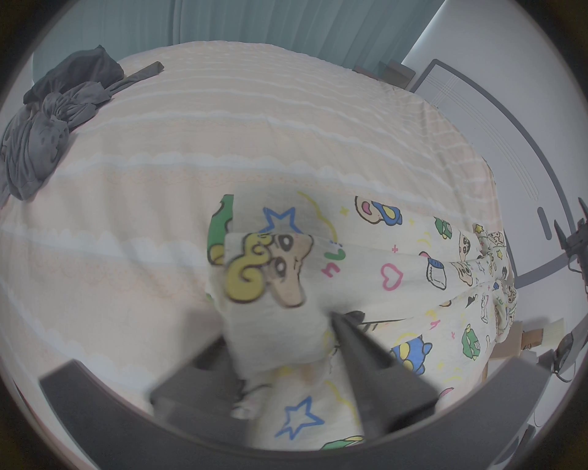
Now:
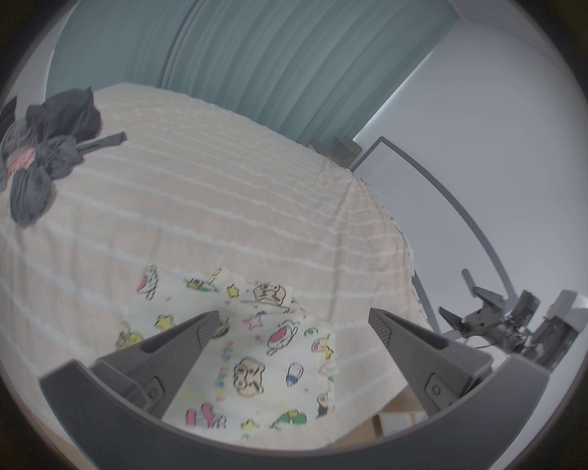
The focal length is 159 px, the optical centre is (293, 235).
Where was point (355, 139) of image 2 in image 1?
[404, 63]
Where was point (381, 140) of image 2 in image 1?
[436, 63]
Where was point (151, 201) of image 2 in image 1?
[234, 98]
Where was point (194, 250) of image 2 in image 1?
[331, 146]
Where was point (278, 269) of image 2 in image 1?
[419, 179]
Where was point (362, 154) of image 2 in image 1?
[417, 77]
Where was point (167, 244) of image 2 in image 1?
[288, 137]
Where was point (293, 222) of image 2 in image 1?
[401, 133]
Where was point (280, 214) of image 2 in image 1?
[386, 123]
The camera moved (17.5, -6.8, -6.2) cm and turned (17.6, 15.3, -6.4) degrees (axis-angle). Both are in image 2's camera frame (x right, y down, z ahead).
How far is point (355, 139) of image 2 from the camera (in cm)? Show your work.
Match in image 1: (404, 63)
Lens distortion: too large to triangulate
Depth ≈ 143.2 cm
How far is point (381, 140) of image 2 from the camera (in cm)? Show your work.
Match in image 1: (436, 63)
Lens distortion: too large to triangulate
Depth ≈ 113.8 cm
